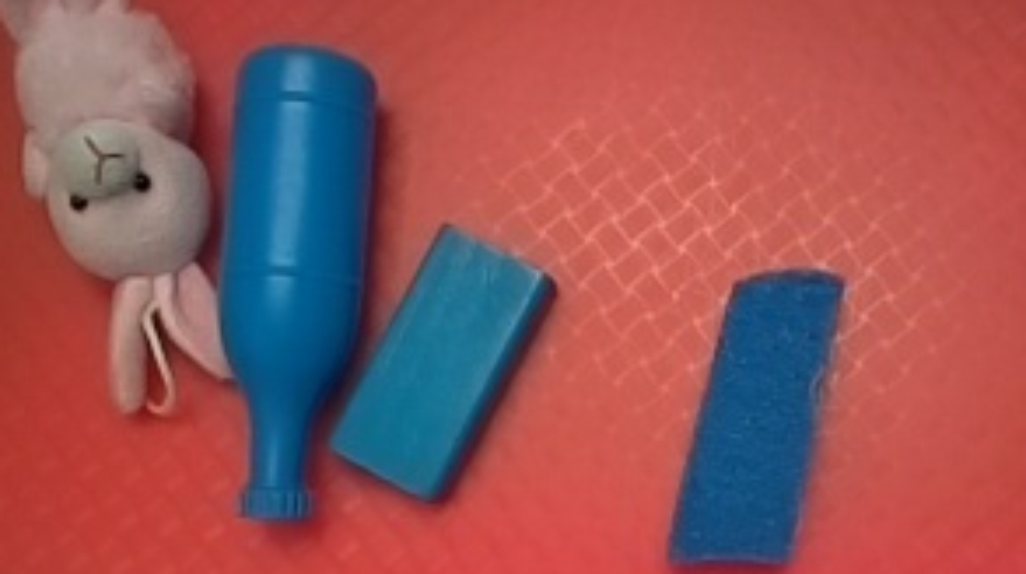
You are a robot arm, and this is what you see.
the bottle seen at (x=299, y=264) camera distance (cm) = 27
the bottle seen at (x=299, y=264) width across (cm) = 3
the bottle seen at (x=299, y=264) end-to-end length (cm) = 11
